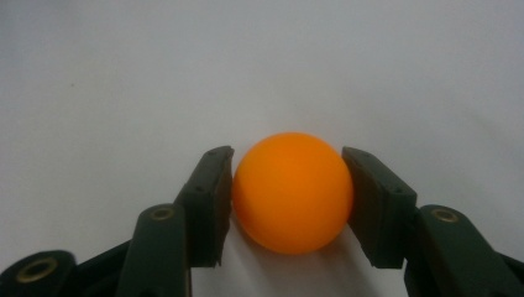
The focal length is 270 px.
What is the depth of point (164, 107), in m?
0.138
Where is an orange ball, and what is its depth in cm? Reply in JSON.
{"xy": [292, 194], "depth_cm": 7.4}
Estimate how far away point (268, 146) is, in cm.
8.3
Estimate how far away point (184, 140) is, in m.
0.129
